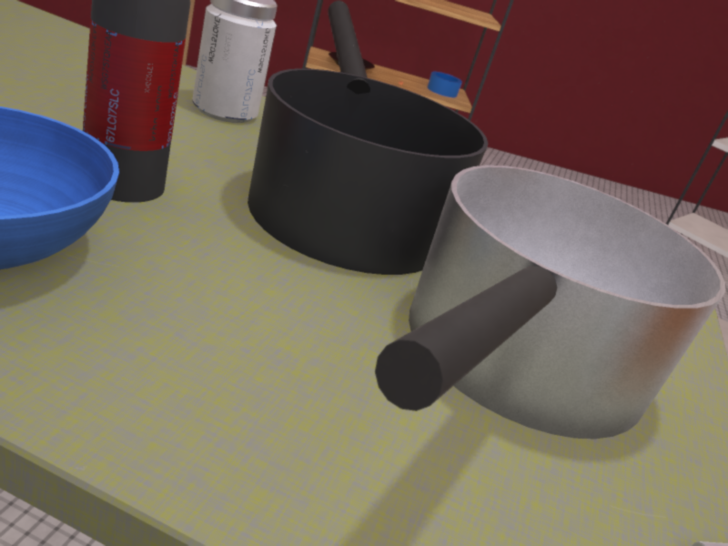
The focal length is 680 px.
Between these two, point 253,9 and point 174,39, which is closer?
point 174,39

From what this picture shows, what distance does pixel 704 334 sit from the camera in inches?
21.90

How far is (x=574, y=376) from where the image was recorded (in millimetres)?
367

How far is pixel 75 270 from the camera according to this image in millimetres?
399

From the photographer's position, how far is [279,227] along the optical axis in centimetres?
49.1

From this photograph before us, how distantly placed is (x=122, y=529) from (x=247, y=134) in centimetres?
45.2

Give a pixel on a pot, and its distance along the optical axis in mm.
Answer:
(582, 328), 352 mm

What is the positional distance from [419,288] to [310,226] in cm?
9.1

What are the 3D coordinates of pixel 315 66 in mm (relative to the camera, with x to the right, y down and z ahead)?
(-146, -619, 2055)

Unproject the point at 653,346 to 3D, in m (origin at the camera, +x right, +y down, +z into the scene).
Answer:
(0.153, 0.039, 0.361)

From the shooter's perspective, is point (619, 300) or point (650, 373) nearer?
point (619, 300)

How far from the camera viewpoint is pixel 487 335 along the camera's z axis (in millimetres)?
240

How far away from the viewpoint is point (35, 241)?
34.7 cm

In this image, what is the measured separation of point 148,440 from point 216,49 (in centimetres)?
43.9

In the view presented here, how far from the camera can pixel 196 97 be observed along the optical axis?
26.45 inches

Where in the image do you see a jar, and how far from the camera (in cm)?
(234,58), 64.0 cm

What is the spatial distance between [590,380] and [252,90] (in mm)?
444

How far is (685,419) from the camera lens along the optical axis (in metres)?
0.440

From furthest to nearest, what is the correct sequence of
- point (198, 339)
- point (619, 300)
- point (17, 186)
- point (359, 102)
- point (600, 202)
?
1. point (359, 102)
2. point (600, 202)
3. point (17, 186)
4. point (198, 339)
5. point (619, 300)
